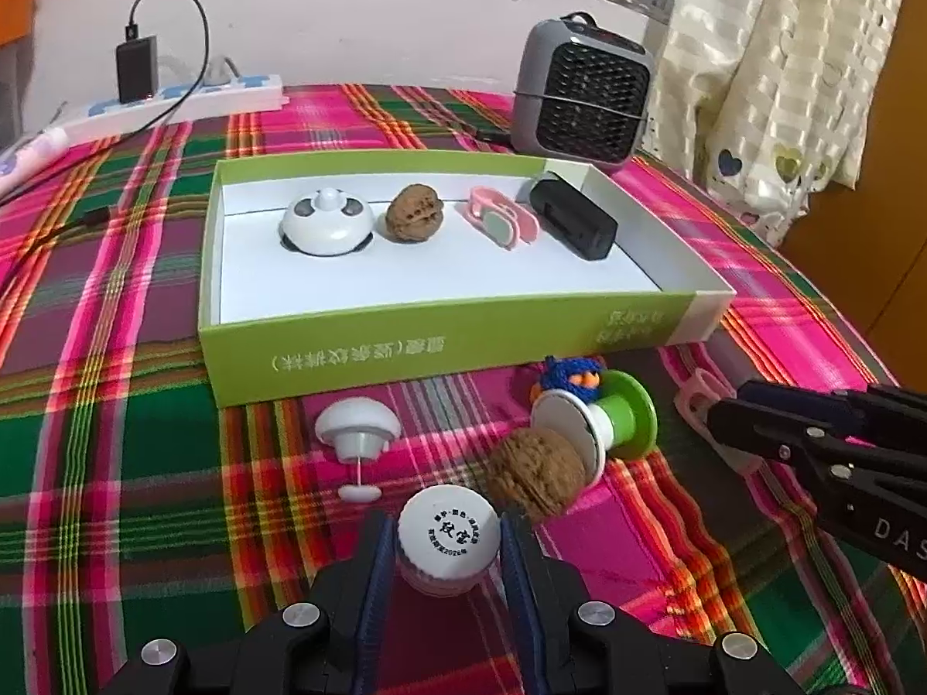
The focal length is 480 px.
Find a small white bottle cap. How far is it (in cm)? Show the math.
Pixel: (447, 545)
Opposite edges: (449, 484), (449, 596)
Span in the image = 596 - 484 = 112 px
Physical span ≈ 2.9 cm
Depth = focal length * physical span / span in the image = 480 * 2.9 / 112 = 12.4 cm
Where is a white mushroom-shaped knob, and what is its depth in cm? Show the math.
Pixel: (357, 429)
Opposite edges: (338, 457), (401, 433)
Span in the image = sqrt((401 - 338)^2 + (457 - 433)^2) = 67 px
Physical span ≈ 2.0 cm
Depth = focal length * physical span / span in the image = 480 * 2.0 / 67 = 14.3 cm
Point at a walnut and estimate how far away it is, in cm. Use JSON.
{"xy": [535, 471], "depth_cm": 13.3}
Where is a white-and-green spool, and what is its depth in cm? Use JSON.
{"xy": [600, 417], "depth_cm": 14.6}
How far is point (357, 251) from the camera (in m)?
0.225
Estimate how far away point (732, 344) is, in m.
0.241
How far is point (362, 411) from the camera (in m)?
0.137
